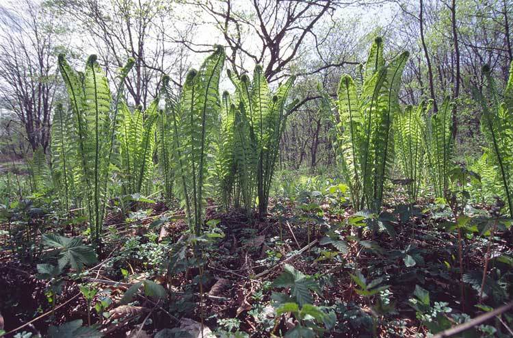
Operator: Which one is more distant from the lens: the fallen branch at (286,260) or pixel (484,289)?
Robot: The fallen branch at (286,260) is the more distant one.
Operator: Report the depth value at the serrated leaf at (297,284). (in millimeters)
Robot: The depth is 665 mm.
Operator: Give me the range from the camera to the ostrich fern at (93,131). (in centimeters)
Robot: About 102.3 cm.
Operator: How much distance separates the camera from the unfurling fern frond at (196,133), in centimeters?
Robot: 97.6 cm, roughly.
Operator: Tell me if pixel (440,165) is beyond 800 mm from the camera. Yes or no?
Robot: Yes
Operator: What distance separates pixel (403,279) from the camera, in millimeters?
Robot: I'd say 847 mm.
